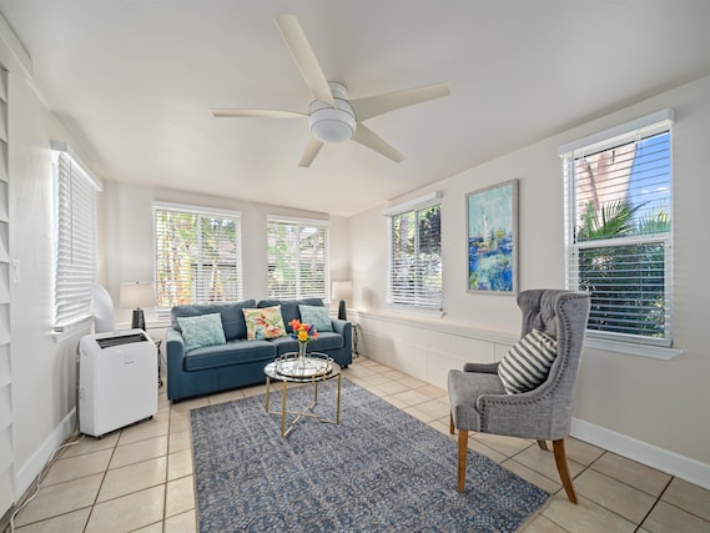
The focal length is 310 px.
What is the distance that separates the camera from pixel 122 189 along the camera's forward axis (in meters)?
4.00

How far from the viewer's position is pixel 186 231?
436 cm

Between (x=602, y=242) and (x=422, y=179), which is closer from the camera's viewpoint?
(x=602, y=242)

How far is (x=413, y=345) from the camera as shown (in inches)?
154

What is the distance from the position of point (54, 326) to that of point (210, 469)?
1562 mm

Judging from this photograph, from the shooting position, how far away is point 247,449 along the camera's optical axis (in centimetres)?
232

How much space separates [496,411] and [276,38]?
2.32 m

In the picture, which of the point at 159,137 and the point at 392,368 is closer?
the point at 159,137

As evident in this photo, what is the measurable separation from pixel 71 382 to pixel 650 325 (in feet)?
14.6

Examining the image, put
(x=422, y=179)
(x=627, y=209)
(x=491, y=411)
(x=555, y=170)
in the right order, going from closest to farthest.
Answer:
(x=491, y=411) → (x=627, y=209) → (x=555, y=170) → (x=422, y=179)

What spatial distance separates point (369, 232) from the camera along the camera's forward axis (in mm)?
5130

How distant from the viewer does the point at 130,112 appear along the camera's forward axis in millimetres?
2327

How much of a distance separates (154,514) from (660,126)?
12.6 ft

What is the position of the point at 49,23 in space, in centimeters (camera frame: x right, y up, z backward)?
(-144, 115, -155)

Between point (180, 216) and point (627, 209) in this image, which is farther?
point (180, 216)

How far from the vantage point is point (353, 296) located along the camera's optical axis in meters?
5.56

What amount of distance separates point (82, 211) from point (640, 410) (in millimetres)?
4862

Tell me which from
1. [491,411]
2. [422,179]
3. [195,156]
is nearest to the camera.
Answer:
[491,411]

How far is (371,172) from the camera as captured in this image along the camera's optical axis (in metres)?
3.48

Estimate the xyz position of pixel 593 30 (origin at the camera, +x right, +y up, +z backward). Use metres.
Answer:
(1.17, 1.15, -1.47)

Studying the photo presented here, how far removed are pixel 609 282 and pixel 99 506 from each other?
3.54 meters

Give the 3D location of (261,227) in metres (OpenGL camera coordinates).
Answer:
(-1.42, 0.60, -4.88)

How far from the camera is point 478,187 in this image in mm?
3256
